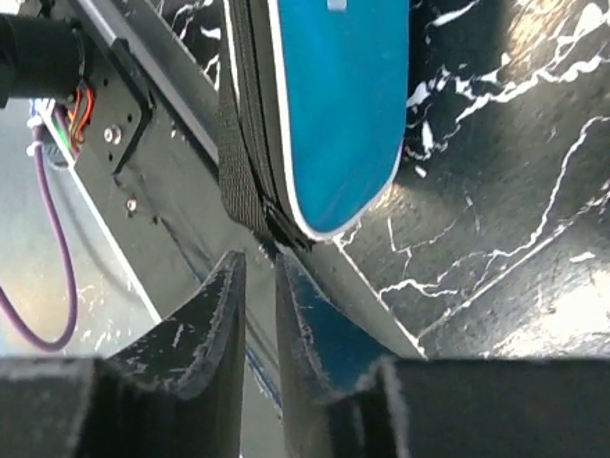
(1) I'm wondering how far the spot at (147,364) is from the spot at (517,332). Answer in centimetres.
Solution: The distance is about 21.0 cm.
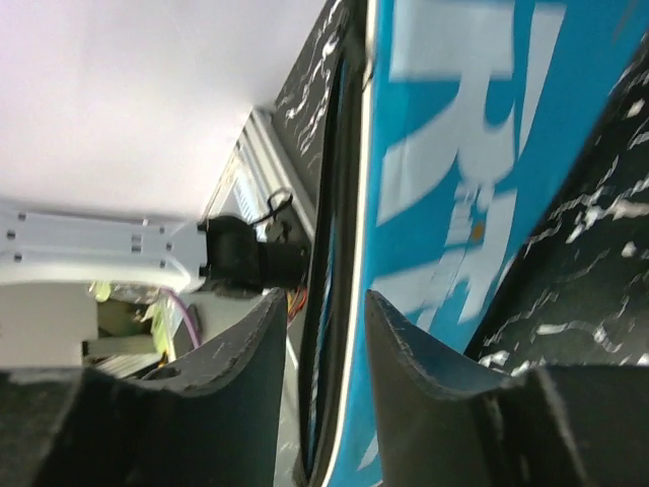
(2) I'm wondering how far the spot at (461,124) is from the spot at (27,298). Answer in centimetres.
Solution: The distance is about 246.0 cm.
